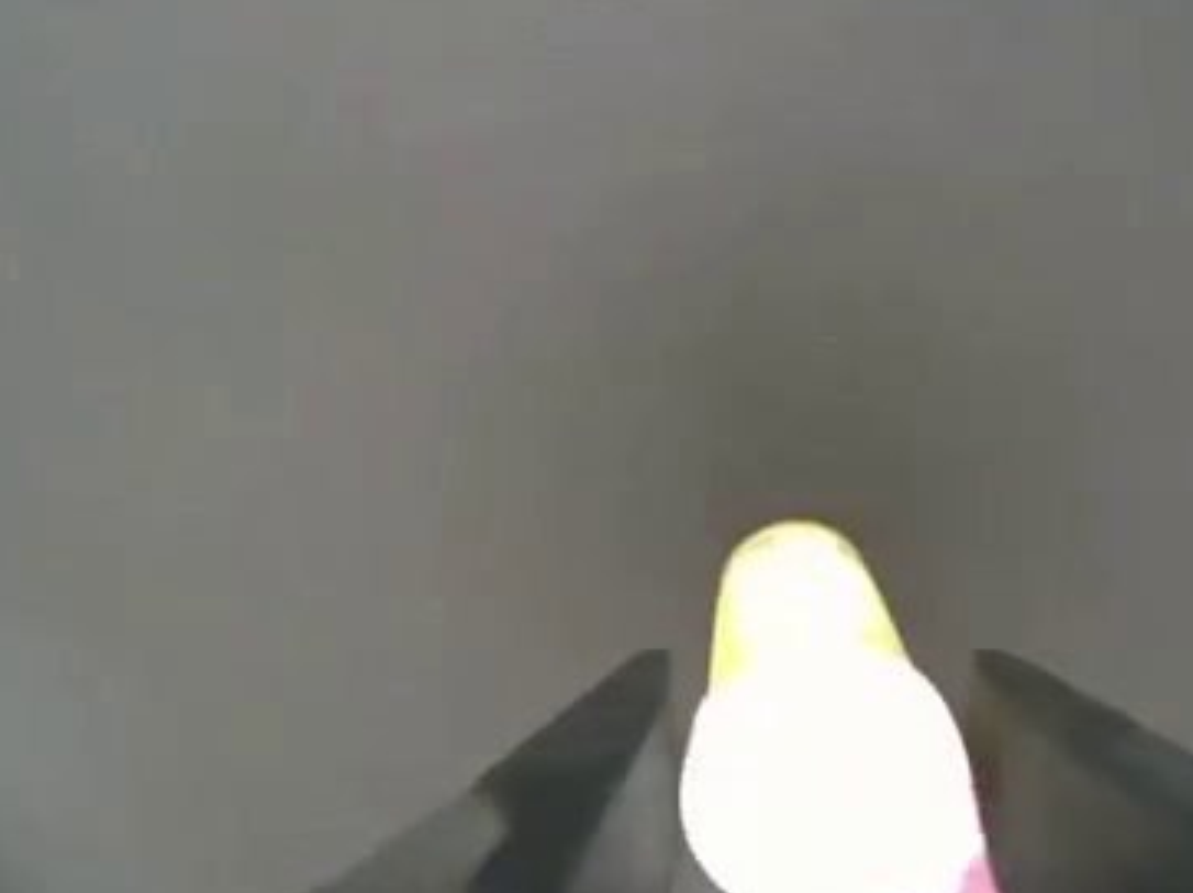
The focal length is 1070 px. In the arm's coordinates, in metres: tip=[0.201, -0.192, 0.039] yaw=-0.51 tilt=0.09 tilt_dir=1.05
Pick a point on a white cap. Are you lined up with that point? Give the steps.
White cap: at (818, 752)
Where the gripper would land: (812, 700)
Error right in the image ≈ 0.000 m
Error up in the image ≈ 0.001 m
Image right, in the arm's axes = (cos(yaw), sin(yaw)) = (cos(-0.51), sin(-0.51)) = (0.873, -0.488)
Image up, in the arm's axes = (-sin(yaw), cos(yaw)) = (0.488, 0.873)
Move = error right × image right + error up × image up = 0.000 × (0.873, -0.488) + 0.001 × (0.488, 0.873) = (0.000, 0.001) m
Target = tip + move = (0.201, -0.192) + (0.000, 0.001) = (0.201, -0.191) m
Length of the move = √(0.000² + 0.001²) = 0.001 m
Lined up (within 0.02 m)? 0.001 < 0.02, so yes
